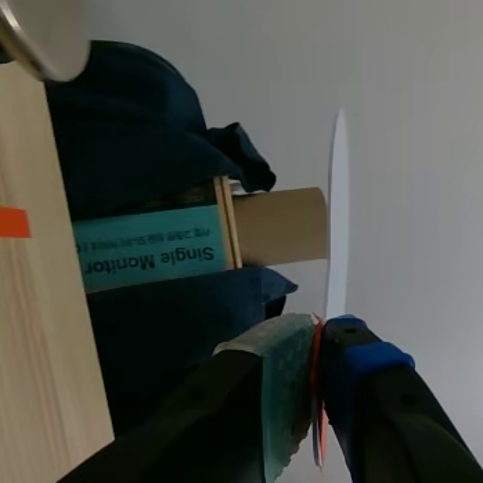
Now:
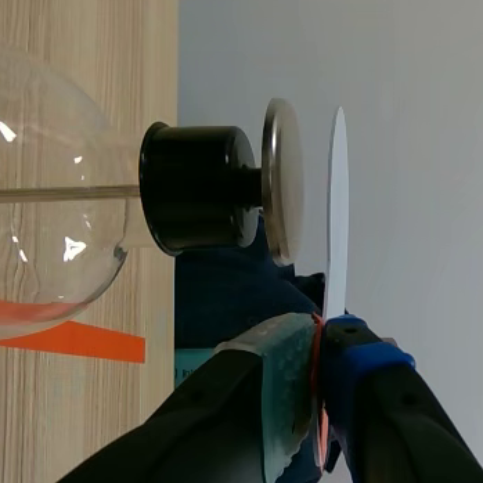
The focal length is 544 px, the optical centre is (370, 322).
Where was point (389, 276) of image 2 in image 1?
[321, 122]
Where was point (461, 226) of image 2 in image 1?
[394, 58]
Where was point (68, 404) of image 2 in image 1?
out of view
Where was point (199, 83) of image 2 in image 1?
out of view
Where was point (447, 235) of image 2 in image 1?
[379, 71]
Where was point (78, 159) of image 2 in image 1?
out of view
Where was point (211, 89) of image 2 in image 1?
out of view
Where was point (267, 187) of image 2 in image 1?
moved
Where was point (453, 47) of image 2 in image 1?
out of view
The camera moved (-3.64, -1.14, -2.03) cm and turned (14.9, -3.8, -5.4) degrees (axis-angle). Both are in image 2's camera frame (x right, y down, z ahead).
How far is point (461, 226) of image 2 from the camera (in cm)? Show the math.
In image 1: (394, 58)
Lens distortion: small
Corrected for the turn = (394, 58) rotated by (-14.9, 3.8, 5.4) degrees = (443, 220)
Disparity in x = 443 - 461 = -18 px
Pixels from centre = 443 - 370 = 73 px
Depth = (focal length * move right - pixels from centre * move ahead) / disparity = (544 * (-3.64) - 73 * (-2.03)) / (-18) = (-1980.16 - (-148.19)) / (-18) = -1831.97 / (-18) = 101.8 cm
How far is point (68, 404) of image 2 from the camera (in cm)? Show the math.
In image 1: out of view, so can't triangulate
Estimated depth ~ 31.2 cm
